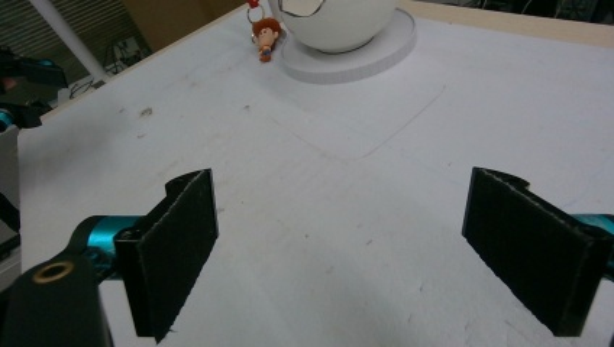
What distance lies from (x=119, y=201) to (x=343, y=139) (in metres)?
0.22

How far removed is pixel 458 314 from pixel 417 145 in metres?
0.13

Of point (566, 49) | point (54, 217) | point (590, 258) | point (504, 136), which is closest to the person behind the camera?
point (590, 258)

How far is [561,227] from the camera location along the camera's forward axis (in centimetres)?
6.6

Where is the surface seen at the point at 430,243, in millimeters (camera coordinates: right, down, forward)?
(76, 43, 192)

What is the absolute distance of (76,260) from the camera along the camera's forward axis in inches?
2.41

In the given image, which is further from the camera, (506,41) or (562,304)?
(506,41)

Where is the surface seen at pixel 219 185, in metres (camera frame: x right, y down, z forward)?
(-0.077, 0.011, 0.279)

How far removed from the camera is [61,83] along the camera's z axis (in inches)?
13.96

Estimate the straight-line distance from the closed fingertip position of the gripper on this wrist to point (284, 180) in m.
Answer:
0.15

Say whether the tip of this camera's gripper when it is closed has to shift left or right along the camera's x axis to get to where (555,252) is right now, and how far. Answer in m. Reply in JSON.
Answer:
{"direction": "right", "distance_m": 0.045}

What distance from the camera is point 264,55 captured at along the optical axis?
420 millimetres

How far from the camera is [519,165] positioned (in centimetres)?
21.4

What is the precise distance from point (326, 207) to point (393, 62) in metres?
0.19

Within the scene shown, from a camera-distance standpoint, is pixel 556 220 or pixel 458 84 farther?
pixel 458 84

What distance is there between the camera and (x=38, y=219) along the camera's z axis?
318 mm

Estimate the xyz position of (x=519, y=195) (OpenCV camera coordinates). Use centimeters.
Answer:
(5.3, 0.6, 7.8)

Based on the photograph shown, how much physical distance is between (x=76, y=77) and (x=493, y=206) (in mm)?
2847

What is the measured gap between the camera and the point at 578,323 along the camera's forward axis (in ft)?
0.22

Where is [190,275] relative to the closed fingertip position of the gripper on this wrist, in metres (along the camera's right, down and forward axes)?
(-0.039, 0.020, -0.031)

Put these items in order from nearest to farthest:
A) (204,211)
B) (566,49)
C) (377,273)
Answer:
(204,211)
(377,273)
(566,49)

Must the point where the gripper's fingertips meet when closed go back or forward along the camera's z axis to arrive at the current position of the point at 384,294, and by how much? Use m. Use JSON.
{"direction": "forward", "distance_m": 0.066}

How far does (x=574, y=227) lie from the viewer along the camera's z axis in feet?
0.21

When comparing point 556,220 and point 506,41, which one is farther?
point 506,41

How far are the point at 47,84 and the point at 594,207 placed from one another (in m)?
0.51

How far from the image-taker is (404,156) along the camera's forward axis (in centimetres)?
24.5

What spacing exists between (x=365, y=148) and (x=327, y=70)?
12.1cm
